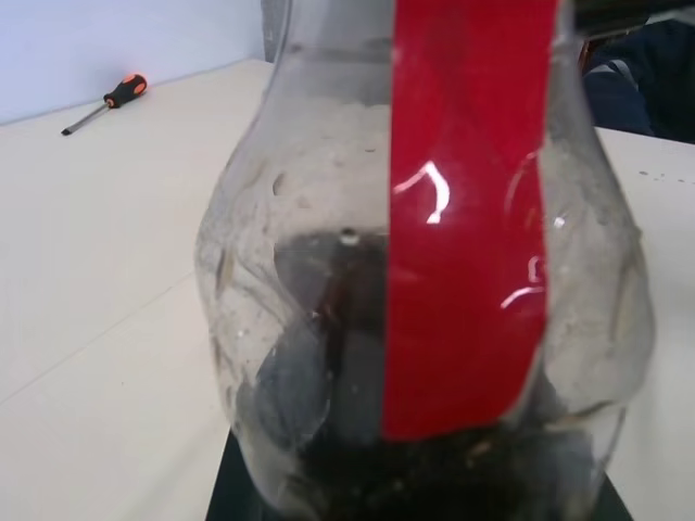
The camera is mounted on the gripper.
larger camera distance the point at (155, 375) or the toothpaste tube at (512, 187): No toothpaste tube in view.
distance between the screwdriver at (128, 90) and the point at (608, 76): 859 millimeters.
